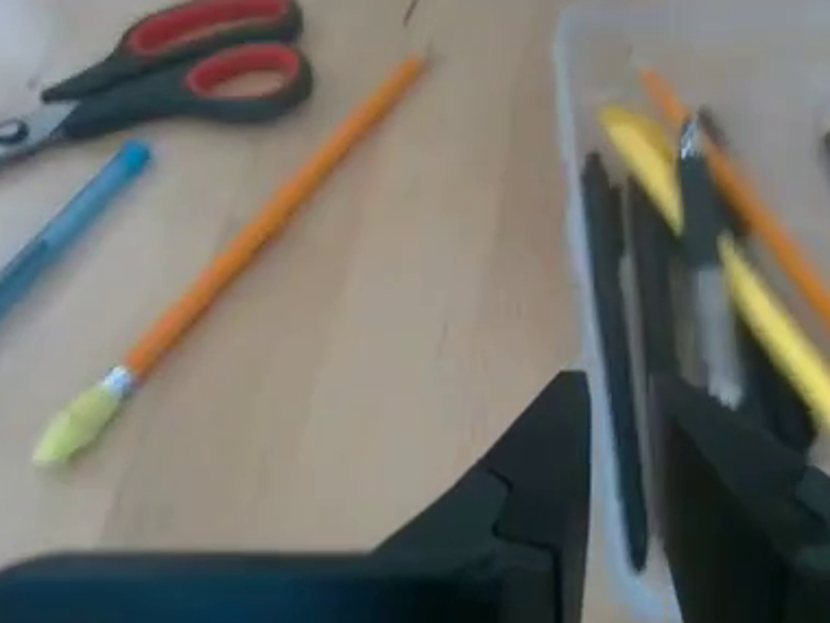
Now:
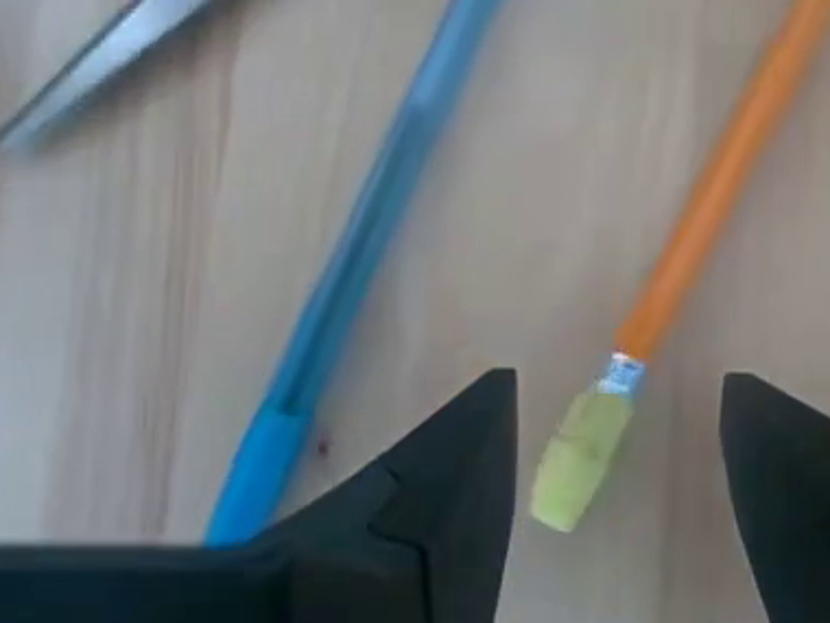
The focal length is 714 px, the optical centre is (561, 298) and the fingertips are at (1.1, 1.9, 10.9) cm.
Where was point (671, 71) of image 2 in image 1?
[206, 231]
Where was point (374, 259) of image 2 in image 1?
out of view
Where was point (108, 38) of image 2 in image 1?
out of view
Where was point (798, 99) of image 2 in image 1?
[273, 245]
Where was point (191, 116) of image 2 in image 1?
out of view
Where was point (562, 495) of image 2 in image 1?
[54, 443]
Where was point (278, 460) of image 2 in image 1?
out of view
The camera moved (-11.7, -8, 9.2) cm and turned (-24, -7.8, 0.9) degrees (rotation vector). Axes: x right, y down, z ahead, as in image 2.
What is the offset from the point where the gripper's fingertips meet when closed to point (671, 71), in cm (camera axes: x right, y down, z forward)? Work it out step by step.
In image 1: (206, 231)
Lens distortion: small
Corrected for the turn = (206, 231) rotated by (24, 7.8, -0.9) degrees = (280, -83)
Shift in x = 280 - 671 = -391 px
Pixels from centre = 280 - 561 = -281 px
Depth = (focal length × move right - pixels from centre × move ahead) / shift = (714 × (-11.7) - (-281) × 9.2) / (-391) = (-8353.8 - (-2585.2)) / (-391) = -5768.6 / (-391) = 14.8 cm
Right of the camera = (x - centre x) × depth / focal length = (671 - 561) × 14.8 / 714 = 2.3 cm
Down from the camera = (y - centre y) × depth / focal length = (71 - 298) × 14.8 / 714 = -4.7 cm
Offset = (right, down, depth) - fingertips = (2.3, -4.7, 14.8) - (1.1, 1.9, 10.9) = (1.2, -6.6, 3.9) cm
Between the fingers? no
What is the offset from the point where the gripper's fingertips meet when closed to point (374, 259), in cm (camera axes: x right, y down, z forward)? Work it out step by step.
In image 1: out of view, so can't triangulate
Depth by eye ≈ 14.2 cm
Right of the camera = (x - centre x) × depth / focal length = (374 - 561) × 14.2 / 714 = -3.7 cm
Down from the camera = (y - centre y) × depth / focal length = (259 - 298) × 14.2 / 714 = -0.8 cm
Offset = (right, down, depth) - fingertips = (-3.7, -0.8, 14.2) - (1.1, 1.9, 10.9) = (-4.8, -2.7, 3.3) cm
Between the fingers? no
